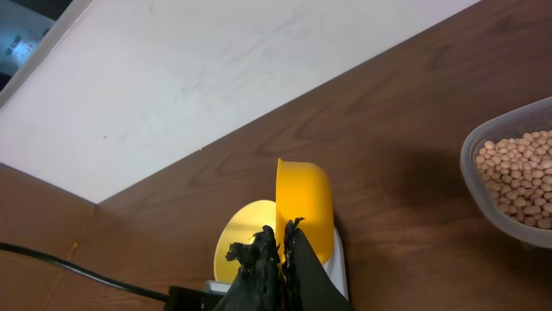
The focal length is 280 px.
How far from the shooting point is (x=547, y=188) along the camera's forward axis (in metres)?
0.22

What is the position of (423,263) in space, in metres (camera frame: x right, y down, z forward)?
(0.156, 0.113, 0.288)

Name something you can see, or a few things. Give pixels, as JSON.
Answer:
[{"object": "scoop", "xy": [304, 203]}]

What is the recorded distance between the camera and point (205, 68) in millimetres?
534

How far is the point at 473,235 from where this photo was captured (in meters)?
0.27

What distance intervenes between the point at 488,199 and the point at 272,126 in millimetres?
412

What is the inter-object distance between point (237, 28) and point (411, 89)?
0.30 metres

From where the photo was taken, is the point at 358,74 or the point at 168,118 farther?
the point at 168,118

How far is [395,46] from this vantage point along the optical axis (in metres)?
0.49

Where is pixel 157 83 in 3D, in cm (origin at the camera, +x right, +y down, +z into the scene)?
(-23.4, -14.2, 56.3)

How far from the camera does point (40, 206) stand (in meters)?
0.82

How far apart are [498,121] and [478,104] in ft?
0.38

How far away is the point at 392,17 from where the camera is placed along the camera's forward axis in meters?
0.46

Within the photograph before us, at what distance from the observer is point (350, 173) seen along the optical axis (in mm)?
403

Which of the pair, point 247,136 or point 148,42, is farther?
point 247,136

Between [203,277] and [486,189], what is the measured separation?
1.361ft

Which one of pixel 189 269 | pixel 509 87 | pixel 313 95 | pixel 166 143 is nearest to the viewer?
pixel 509 87

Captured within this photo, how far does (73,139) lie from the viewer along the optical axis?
27.49 inches
